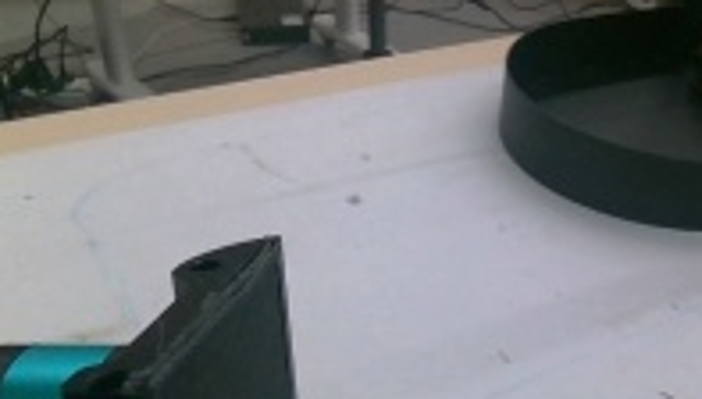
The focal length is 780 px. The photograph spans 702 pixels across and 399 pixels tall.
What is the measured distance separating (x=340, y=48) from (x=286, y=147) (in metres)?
1.855

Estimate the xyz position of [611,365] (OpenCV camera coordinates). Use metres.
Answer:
(0.079, 0.050, 0.224)

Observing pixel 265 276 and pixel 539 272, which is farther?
pixel 539 272

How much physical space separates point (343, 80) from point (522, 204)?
14.1cm

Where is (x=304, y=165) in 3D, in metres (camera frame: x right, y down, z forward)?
(-0.017, -0.013, 0.334)

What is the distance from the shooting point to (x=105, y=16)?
5.827 ft

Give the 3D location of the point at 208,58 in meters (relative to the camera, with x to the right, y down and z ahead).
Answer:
(-0.358, -0.364, 2.191)

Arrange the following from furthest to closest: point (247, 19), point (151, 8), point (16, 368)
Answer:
point (151, 8), point (247, 19), point (16, 368)

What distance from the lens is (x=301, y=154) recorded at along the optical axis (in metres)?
0.342

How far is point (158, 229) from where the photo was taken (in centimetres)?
29.6

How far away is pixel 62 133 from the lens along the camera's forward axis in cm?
36.2

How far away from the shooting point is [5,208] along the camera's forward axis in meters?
0.311

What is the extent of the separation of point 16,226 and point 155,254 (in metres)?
0.055

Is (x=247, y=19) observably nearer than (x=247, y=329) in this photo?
No

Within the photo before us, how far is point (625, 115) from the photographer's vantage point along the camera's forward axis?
366 mm

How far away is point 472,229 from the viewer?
0.948ft

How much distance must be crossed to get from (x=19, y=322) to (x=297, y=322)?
8.3 centimetres

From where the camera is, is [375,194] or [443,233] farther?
[375,194]

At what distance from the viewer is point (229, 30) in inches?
92.73

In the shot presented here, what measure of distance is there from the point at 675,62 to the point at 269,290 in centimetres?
38.5

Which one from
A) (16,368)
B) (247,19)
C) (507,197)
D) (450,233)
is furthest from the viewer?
(247,19)

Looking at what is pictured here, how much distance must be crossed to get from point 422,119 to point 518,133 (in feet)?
0.195

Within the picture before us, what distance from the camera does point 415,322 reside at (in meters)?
0.246
